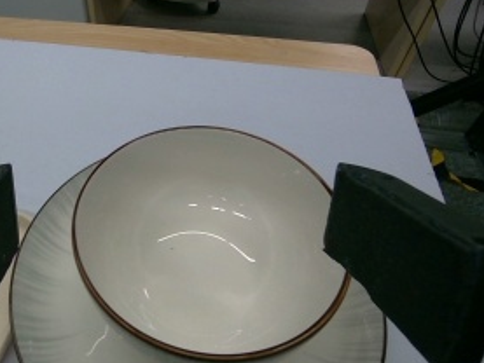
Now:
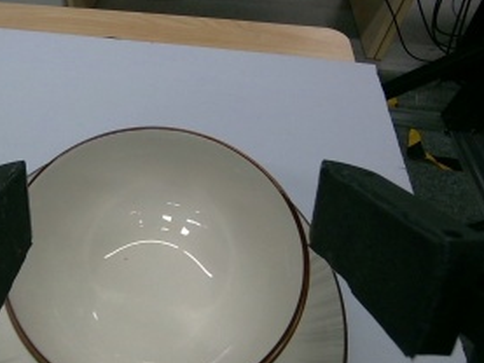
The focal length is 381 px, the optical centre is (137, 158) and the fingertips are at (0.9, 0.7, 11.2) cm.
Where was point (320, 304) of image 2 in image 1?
[358, 293]
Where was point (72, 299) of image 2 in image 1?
[125, 279]
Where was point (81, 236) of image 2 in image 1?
[133, 224]
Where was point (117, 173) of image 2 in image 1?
[168, 167]
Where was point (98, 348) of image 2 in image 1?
[151, 324]
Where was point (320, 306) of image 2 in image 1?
[358, 294]
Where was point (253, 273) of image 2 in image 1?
[296, 259]
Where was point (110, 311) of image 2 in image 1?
[160, 293]
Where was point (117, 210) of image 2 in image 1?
[164, 203]
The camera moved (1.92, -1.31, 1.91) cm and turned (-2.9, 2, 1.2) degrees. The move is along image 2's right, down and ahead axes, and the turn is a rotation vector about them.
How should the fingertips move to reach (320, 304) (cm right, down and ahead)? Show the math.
Match in image 1: (358, 293)
Lens distortion: small
Corrected for the turn = (358, 293) rotated by (2.9, -2, -1.2) degrees = (340, 265)
Disparity in y = 265 − 304 = -39 px
Pixels from centre = 265 − 158 = 107 px
Depth = (focal length × move down − pixels from centre × move ahead) ÷ disparity = (381 × (-1.31) − 107 × 1.91) ÷ (-39) = (-499.11 − 204.37) ÷ (-39) = -703.48 ÷ (-39) = 18.0 cm
Right of the camera = (x − centre x) × depth ÷ focal length = (320 − 137) × 18.0 ÷ 381 = 8.6 cm
Down from the camera = (y − centre y) × depth ÷ focal length = (304 − 158) × 18.0 ÷ 381 = 6.9 cm
Offset = (right, down, depth) − fingertips = (8.6, 6.9, 18.0) − (0.9, 0.7, 11.2) = (7.7, 6.2, 6.8) cm
Between the fingers? no
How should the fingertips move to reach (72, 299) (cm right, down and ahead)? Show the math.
Match in image 1: (125, 279)
Lens distortion: small
Corrected for the turn = (125, 279) rotated by (2.9, -2, -1.2) degrees = (114, 259)
Disparity in x = 114 − 72 = 42 px
Pixels from centre = 114 − 137 = -23 px
Depth = (focal length × move right − pixels from centre × move ahead) ÷ disparity = (381 × 1.92 − (-23) × 1.91) ÷ 42 = (731.52 − (-43.93)) ÷ 42 = 775.45 ÷ 42 = 18.5 cm
Right of the camera = (x − centre x) × depth ÷ focal length = (72 − 137) × 18.5 ÷ 381 = -3.2 cm
Down from the camera = (y − centre y) × depth ÷ focal length = (299 − 158) × 18.5 ÷ 381 = 6.8 cm
Offset = (right, down, depth) − fingertips = (-3.2, 6.8, 18.5) − (0.9, 0.7, 11.2) = (-4.1, 6.1, 7.3) cm
Between the fingers? no
